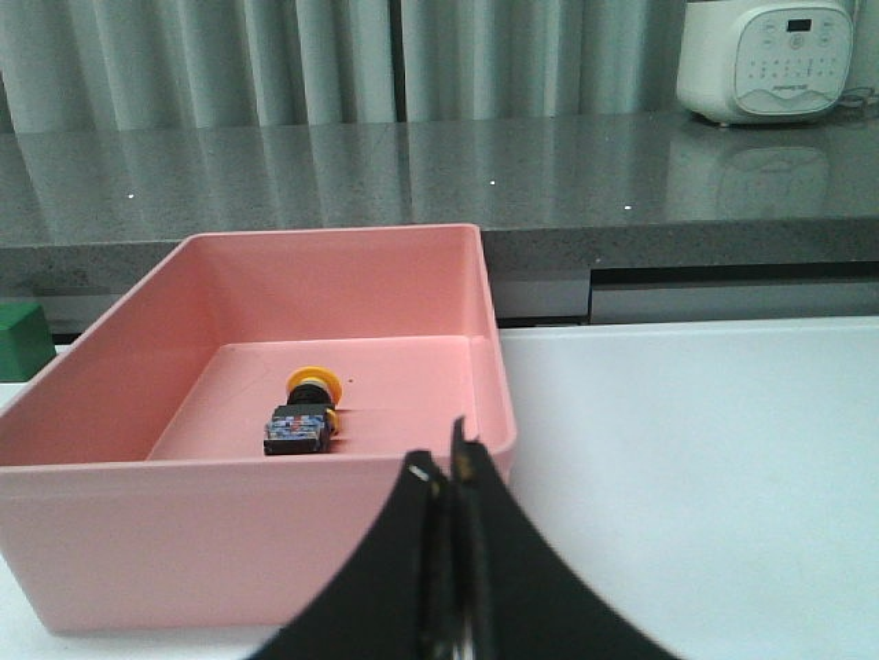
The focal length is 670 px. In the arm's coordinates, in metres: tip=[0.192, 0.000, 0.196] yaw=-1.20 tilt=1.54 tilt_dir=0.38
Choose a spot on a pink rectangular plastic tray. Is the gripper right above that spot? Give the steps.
Pink rectangular plastic tray: pixel (205, 530)
Going straight down, the gripper lands: below the picture
Error right in the picture ≈ -0.112 m
Error up in the picture ≈ 0.138 m
Picture right, in the arm's axes = (cos(yaw), sin(yaw)) = (cos(-1.20), sin(-1.20)) = (0.362, -0.932)
Picture up, in the arm's axes = (-sin(yaw), cos(yaw)) = (0.932, 0.362)
Move = error right * picture right + error up * picture up = -0.112 * (0.362, -0.932) + 0.138 * (0.932, 0.362) = (0.088, 0.154) m
Target = tip + move = (0.192, 0.000) + (0.088, 0.154) = (0.280, 0.154) m
Length of the move = sqrt(0.088^2 + 0.154^2) = 0.177 m
Lined up (within 0.02 m)? 0.177 >= 0.02, so no
